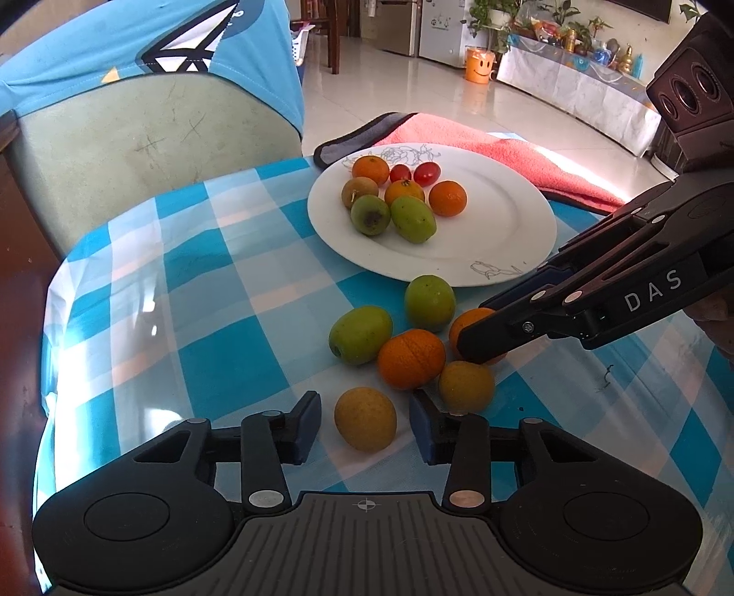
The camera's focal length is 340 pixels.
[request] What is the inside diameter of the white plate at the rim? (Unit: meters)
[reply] 0.185
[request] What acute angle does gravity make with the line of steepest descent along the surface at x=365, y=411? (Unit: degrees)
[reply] 79
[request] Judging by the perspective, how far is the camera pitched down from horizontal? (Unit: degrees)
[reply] 48
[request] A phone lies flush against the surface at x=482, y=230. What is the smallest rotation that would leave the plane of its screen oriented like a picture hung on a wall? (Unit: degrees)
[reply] 89
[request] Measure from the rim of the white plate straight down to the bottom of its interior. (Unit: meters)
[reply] 0.013
